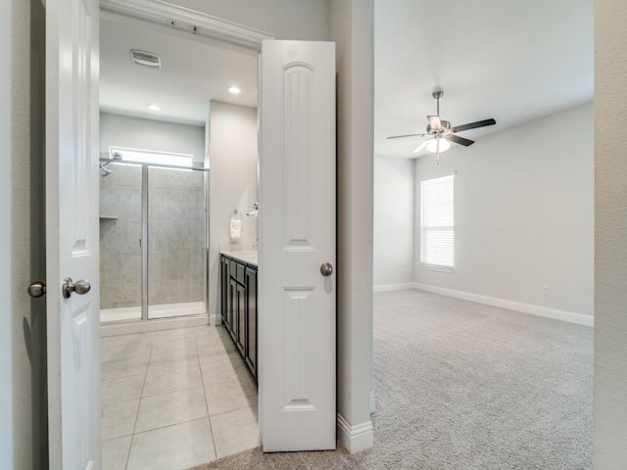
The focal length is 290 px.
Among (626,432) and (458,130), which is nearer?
(626,432)

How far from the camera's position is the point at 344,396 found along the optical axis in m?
1.49

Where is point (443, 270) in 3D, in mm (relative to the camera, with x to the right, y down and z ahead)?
(2434, 671, 5445)

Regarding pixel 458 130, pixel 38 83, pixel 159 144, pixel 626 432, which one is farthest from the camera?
pixel 159 144

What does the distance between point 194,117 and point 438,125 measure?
332 centimetres

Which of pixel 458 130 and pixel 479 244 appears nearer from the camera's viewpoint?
pixel 458 130

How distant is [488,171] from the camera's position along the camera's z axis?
465 centimetres

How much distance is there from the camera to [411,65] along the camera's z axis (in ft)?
9.25

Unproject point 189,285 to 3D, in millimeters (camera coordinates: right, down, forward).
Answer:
(-1737, 707, 4070)

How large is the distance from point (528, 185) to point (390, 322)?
111 inches

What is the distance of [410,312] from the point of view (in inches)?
164

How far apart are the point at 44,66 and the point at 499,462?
2533 mm

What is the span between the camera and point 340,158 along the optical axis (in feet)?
5.00

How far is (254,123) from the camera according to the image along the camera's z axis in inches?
157

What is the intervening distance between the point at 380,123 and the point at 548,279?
318cm

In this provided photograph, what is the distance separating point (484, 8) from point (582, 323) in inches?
148

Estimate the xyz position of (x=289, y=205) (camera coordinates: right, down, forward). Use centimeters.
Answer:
(-12, -15, 146)

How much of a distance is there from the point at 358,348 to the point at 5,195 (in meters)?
1.47

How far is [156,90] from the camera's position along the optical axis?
11.3 feet

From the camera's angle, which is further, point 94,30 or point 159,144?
point 159,144

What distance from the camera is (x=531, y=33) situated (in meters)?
2.35

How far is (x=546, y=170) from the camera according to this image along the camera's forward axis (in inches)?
156

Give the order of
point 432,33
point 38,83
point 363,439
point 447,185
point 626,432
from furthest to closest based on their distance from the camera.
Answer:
point 447,185, point 432,33, point 363,439, point 38,83, point 626,432
